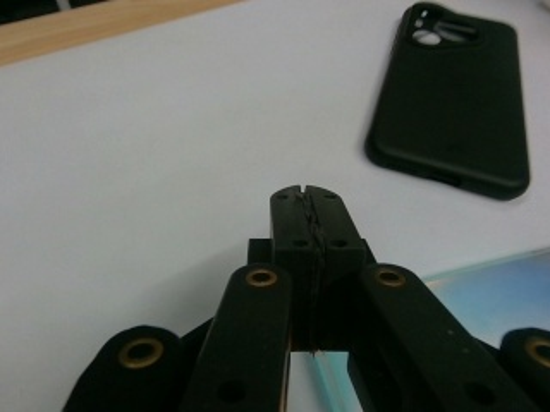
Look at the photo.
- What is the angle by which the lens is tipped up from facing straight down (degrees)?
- 37 degrees
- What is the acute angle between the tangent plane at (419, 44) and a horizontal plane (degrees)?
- 2 degrees
